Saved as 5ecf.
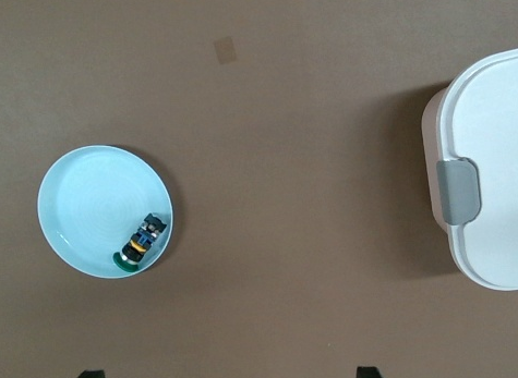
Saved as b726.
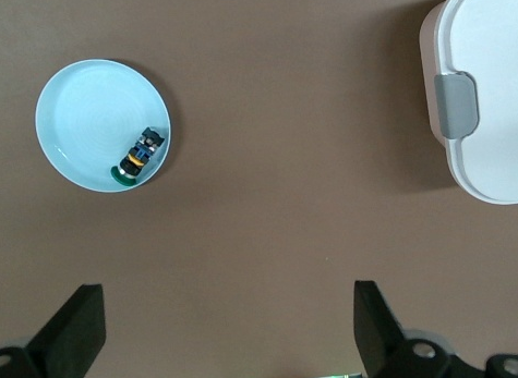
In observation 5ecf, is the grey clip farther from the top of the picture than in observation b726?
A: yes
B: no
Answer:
A
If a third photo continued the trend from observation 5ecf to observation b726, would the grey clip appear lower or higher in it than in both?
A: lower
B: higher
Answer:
B
